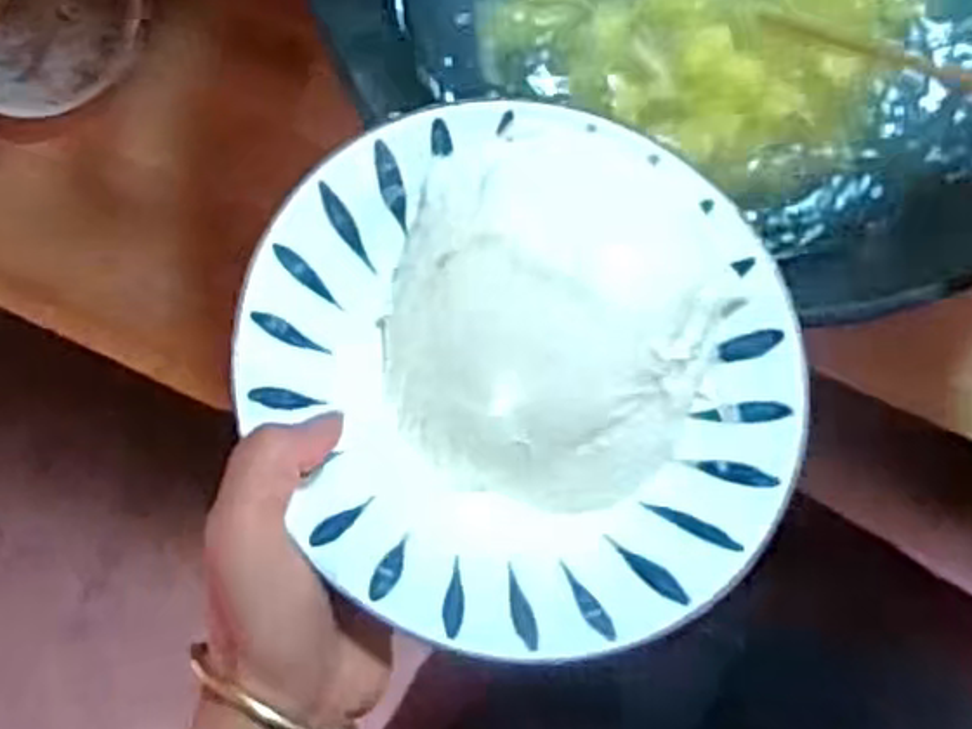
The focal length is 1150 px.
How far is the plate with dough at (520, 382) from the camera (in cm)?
40.7
